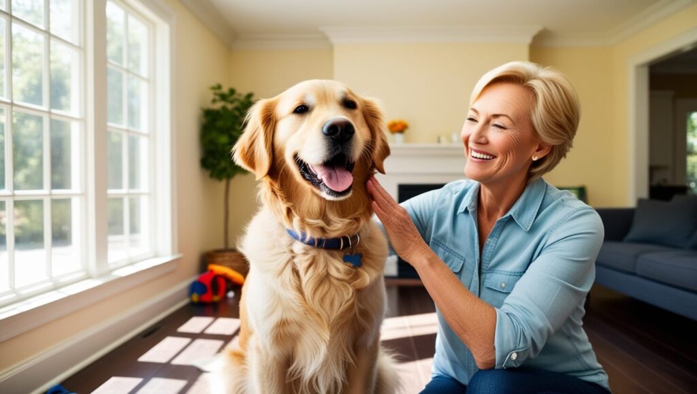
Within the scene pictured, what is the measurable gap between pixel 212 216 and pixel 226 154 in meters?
0.88

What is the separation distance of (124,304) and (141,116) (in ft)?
4.77

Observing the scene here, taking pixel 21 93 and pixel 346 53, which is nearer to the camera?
pixel 21 93

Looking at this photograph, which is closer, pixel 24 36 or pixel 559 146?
pixel 559 146

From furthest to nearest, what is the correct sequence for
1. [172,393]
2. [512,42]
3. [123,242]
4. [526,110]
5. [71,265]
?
[512,42] > [123,242] > [71,265] > [172,393] > [526,110]

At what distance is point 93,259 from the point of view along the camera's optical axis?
250cm

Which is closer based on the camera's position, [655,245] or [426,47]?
[655,245]

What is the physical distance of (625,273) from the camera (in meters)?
3.32

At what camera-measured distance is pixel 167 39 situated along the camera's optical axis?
347 cm

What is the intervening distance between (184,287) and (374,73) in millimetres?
3096

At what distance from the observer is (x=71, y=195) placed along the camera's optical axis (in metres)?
2.38

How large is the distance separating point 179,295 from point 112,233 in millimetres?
877

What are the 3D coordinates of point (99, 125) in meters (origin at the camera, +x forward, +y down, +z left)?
(2.52, -0.42, 1.46)

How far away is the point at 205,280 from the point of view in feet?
12.0

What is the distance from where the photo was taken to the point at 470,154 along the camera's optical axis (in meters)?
1.30

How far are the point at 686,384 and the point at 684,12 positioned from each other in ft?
12.4

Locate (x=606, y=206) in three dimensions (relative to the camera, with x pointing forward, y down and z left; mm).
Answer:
(5465, 121, -3271)

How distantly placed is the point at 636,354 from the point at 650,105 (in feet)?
19.9

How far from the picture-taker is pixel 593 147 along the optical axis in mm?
5414

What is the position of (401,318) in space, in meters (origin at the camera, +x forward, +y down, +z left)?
(3.21, 0.91, -0.39)

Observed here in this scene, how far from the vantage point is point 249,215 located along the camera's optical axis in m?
5.39

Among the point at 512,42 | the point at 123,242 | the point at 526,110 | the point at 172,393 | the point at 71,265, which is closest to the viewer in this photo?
the point at 526,110

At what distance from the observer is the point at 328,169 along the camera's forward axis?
48.3 inches
